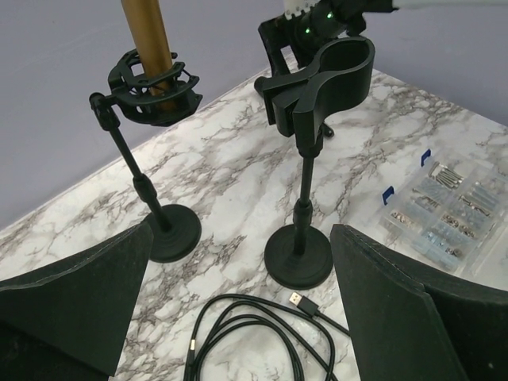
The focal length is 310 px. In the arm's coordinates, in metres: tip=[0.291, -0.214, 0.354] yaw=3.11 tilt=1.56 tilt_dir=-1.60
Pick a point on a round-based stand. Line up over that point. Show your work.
Round-based stand: at (173, 244)
Where the gripper would land: (269, 367)
Gap right in the image: about -0.153 m
Gap up in the image: about 0.180 m
Image right, in the arm's axes = (cos(yaw), sin(yaw)) = (cos(3.11), sin(3.11)) = (-1.000, 0.032)
Image up, in the arm's axes = (-sin(yaw), cos(yaw)) = (-0.032, -1.000)
Move = gap right * image right + gap up * image up = -0.153 * (-1.000, 0.032) + 0.180 * (-0.032, -1.000) = (0.147, -0.185) m
Goal = tip + move = (0.291, -0.214) + (0.147, -0.185) = (0.438, -0.399) m
Length of the move = sqrt(0.147^2 + (-0.185)^2) = 0.236 m
Lined up already (within 0.02 m)? 0.236 >= 0.02, so no
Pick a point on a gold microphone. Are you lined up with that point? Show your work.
Gold microphone: at (144, 15)
Where the gripper would land: (269, 367)
Gap right in the image: about -0.097 m
Gap up in the image: about 0.231 m
Image right, in the arm's axes = (cos(yaw), sin(yaw)) = (cos(3.11), sin(3.11)) = (-1.000, 0.032)
Image up, in the arm's axes = (-sin(yaw), cos(yaw)) = (-0.032, -1.000)
Move = gap right * image right + gap up * image up = -0.097 * (-1.000, 0.032) + 0.231 * (-0.032, -1.000) = (0.090, -0.234) m
Goal = tip + move = (0.291, -0.214) + (0.090, -0.234) = (0.381, -0.448) m
Length of the move = sqrt(0.090^2 + (-0.234)^2) = 0.251 m
Lined up (within 0.02 m)? 0.251 >= 0.02, so no
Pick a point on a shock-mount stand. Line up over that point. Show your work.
Shock-mount stand: at (175, 225)
Where the gripper would land: (269, 367)
Gap right in the image: about -0.153 m
Gap up in the image: about 0.213 m
Image right, in the arm's axes = (cos(yaw), sin(yaw)) = (cos(3.11), sin(3.11)) = (-1.000, 0.032)
Image up, in the arm's axes = (-sin(yaw), cos(yaw)) = (-0.032, -1.000)
Move = gap right * image right + gap up * image up = -0.153 * (-1.000, 0.032) + 0.213 * (-0.032, -1.000) = (0.146, -0.218) m
Goal = tip + move = (0.291, -0.214) + (0.146, -0.218) = (0.437, -0.432) m
Length of the move = sqrt(0.146^2 + (-0.218)^2) = 0.262 m
Lined up already (within 0.02 m)? 0.262 >= 0.02, so no
